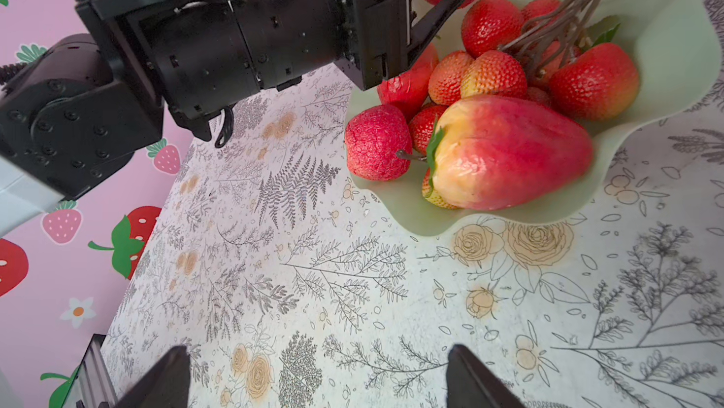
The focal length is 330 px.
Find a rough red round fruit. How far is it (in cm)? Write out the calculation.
Pixel: (376, 141)
Opposite edges: (346, 146), (411, 140)
Size in the image = √((411 - 346)² + (146 - 140)²) = 65 px
Actual size ≈ 4.7 cm
Distance from the camera = focal length · actual size / size in the image = 330 · 4.7 / 65 = 23.9 cm
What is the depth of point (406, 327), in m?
0.257
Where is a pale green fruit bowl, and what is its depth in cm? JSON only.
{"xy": [669, 18], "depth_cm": 16.7}
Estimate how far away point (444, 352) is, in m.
0.231
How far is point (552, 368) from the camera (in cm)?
18.9
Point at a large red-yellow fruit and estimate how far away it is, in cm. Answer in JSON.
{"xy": [511, 156], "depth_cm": 15.7}
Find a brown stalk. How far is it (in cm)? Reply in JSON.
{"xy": [568, 22], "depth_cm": 18.7}
